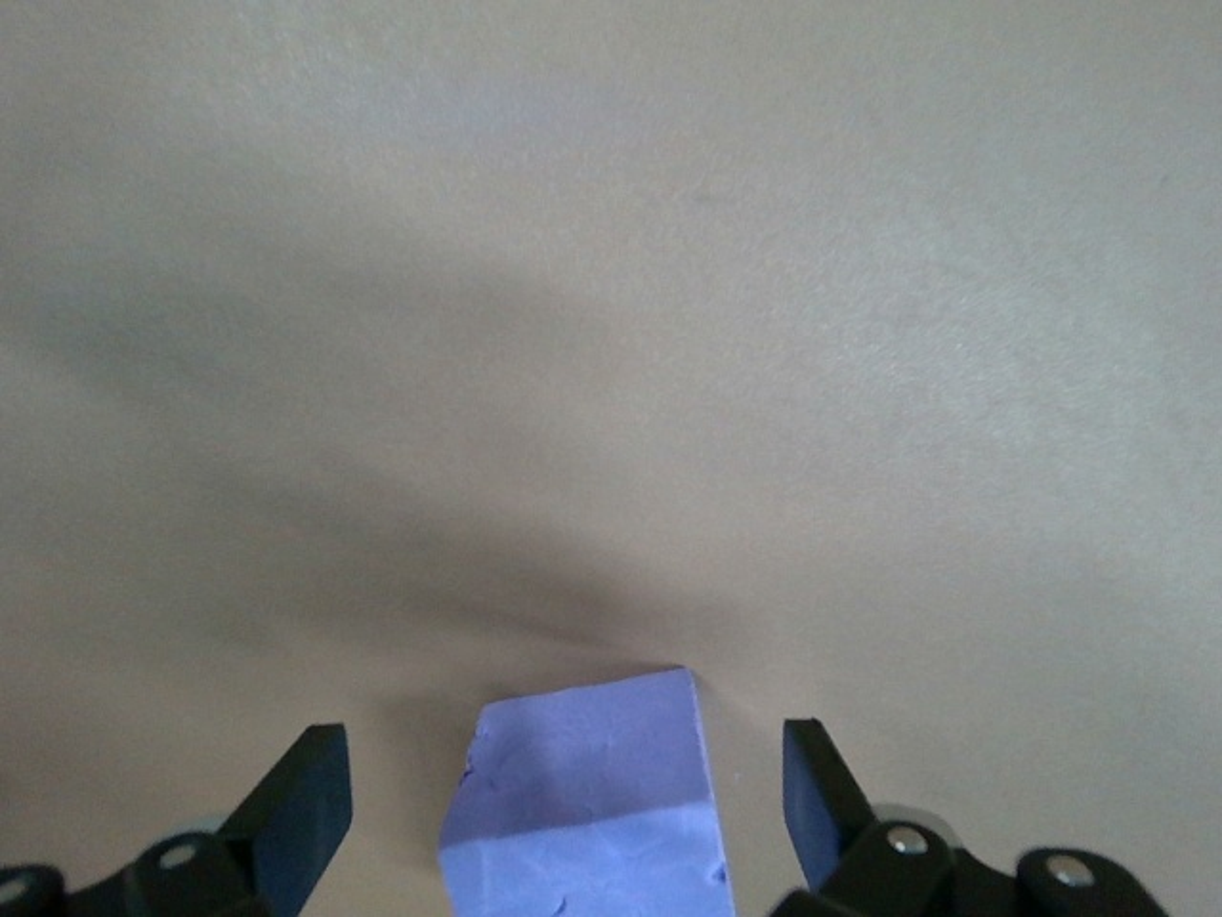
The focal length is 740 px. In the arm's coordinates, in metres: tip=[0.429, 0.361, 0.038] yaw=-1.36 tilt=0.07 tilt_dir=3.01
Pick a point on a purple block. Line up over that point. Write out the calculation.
Purple block: pixel (583, 801)
Spot straight below the gripper: (579, 648)
Offset right in the picture ≈ 0.004 m
Offset up in the picture ≈ -0.011 m
Picture right, in the arm's axes = (cos(yaw), sin(yaw)) = (cos(-1.36), sin(-1.36)) = (0.209, -0.978)
Picture up, in the arm's axes = (-sin(yaw), cos(yaw)) = (0.978, 0.209)
Move = offset right * picture right + offset up * picture up = 0.004 * (0.209, -0.978) + (-0.011) * (0.978, 0.209) = (-0.010, -0.006) m
Target = tip + move = (0.429, 0.361) + (-0.010, -0.006) = (0.419, 0.355) m
Length of the move = sqrt((-0.010)^2 + (-0.006)^2) = 0.012 m
Lined up to begin with (within 0.02 m)? 0.012 < 0.02, so yes
